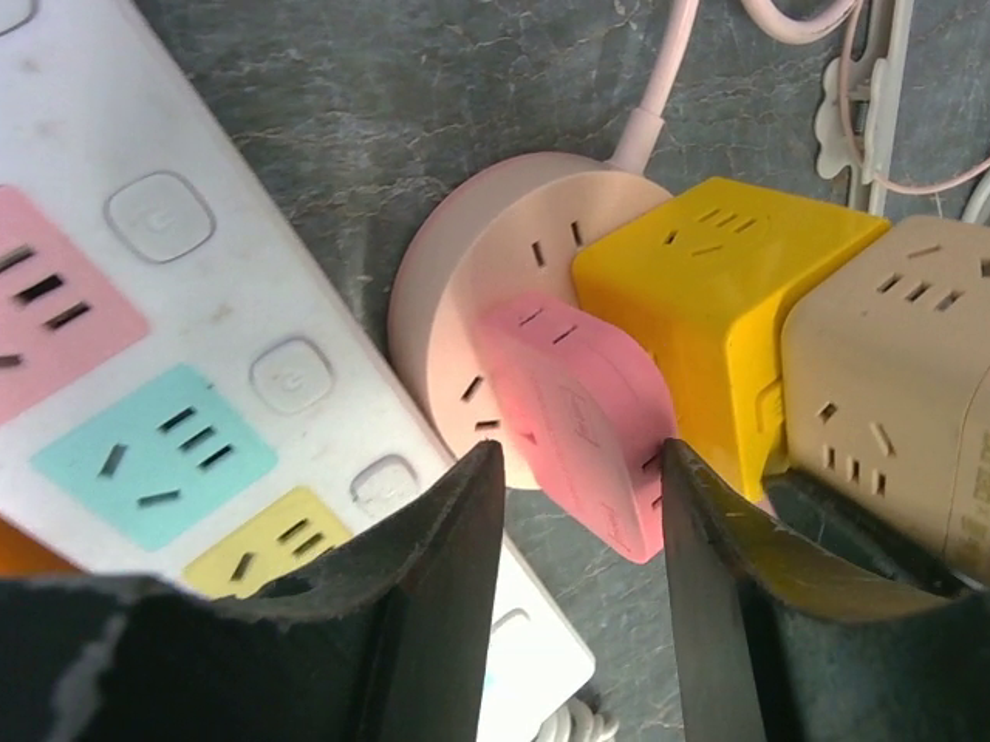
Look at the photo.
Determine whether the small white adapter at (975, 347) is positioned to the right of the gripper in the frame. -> yes
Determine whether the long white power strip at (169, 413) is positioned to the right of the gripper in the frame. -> no
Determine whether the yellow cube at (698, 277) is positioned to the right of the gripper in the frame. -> yes
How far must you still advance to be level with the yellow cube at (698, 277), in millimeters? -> 36
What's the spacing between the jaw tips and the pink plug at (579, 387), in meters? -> 0.017
